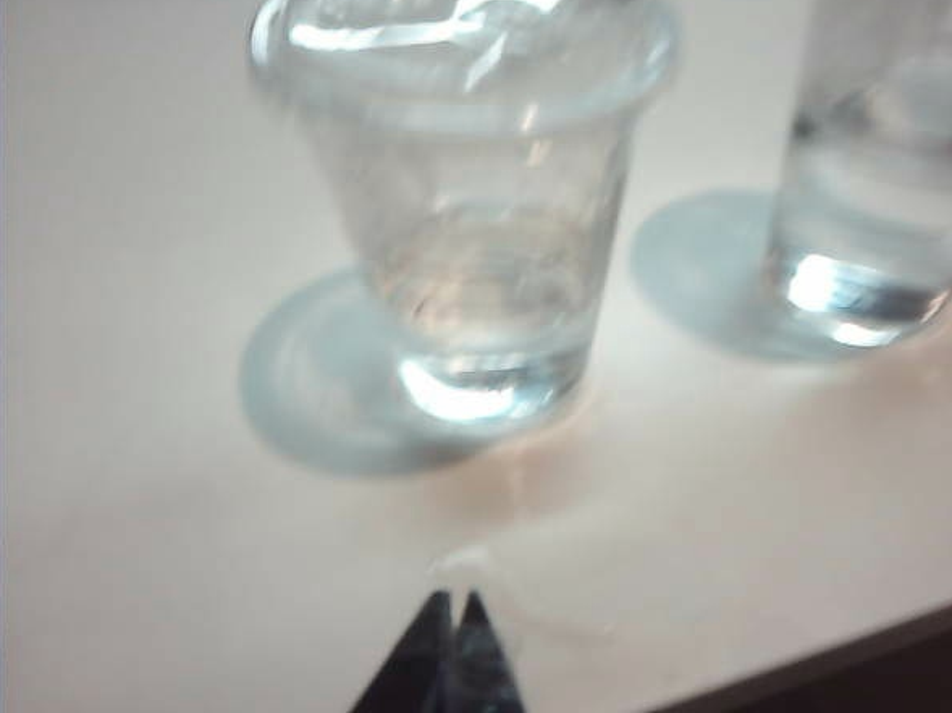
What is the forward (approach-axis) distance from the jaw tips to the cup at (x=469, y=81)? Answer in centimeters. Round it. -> 10
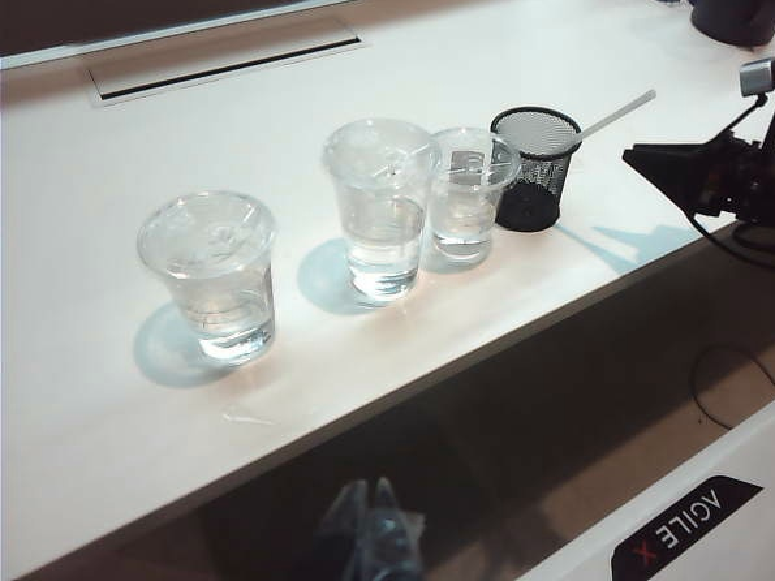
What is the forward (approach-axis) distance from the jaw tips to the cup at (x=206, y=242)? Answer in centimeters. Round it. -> 32
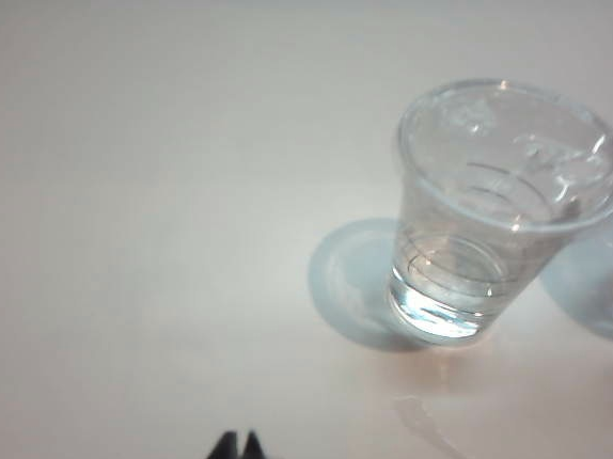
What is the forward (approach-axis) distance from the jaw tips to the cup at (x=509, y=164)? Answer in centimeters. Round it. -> 13
